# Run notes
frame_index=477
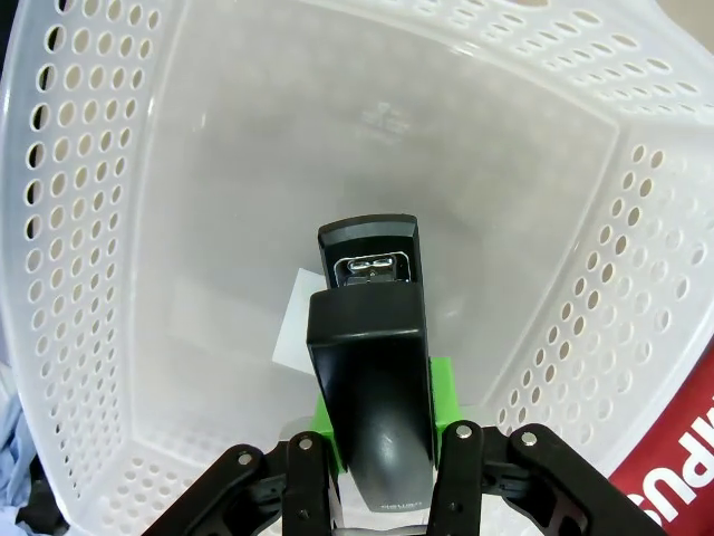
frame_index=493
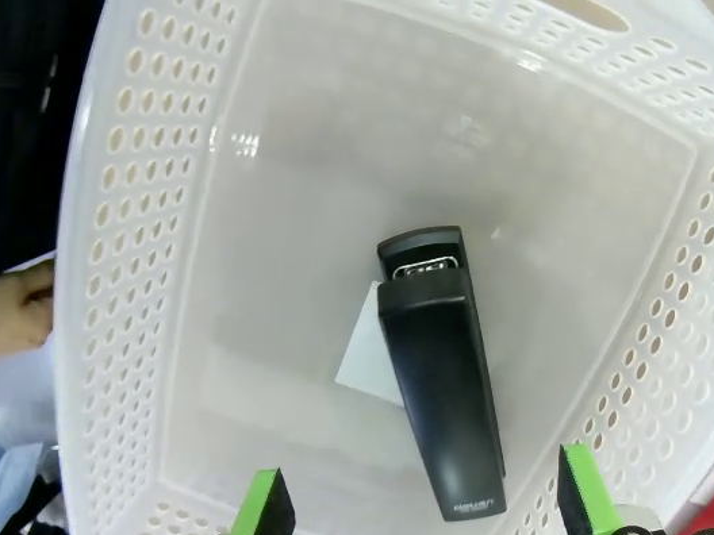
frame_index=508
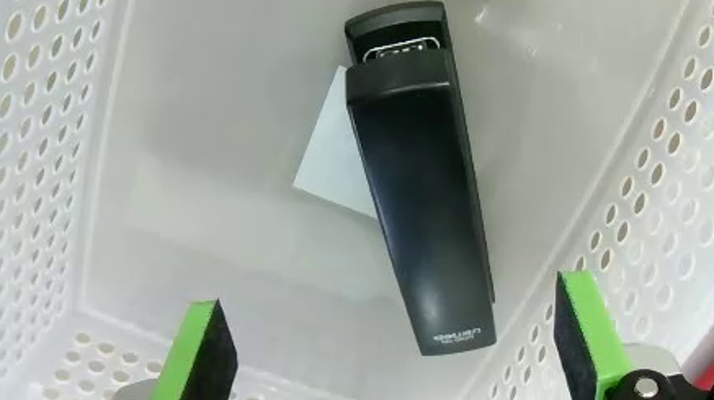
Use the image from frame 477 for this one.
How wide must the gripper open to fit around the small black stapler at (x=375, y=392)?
0.027 meters
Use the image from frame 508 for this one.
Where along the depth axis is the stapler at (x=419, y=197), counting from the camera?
0.161 meters
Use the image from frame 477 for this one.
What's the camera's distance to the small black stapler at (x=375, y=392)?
0.098 meters
